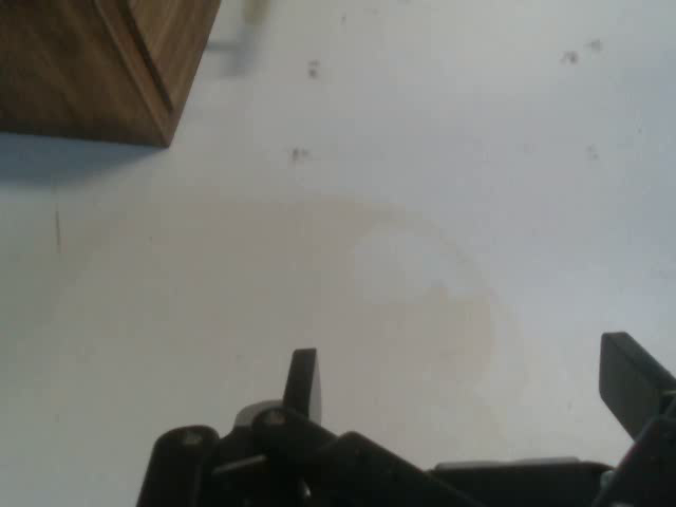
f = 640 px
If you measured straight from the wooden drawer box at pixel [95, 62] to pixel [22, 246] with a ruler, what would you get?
The distance is about 11.7 cm.
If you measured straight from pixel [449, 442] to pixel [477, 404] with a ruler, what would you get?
The distance is about 2.4 cm.
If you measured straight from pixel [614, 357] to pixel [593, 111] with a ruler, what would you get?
The distance is about 27.6 cm.
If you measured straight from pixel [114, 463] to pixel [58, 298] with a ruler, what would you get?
The distance is about 10.0 cm.
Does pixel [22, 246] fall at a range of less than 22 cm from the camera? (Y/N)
N
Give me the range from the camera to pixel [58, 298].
Looks like 35.9 cm.
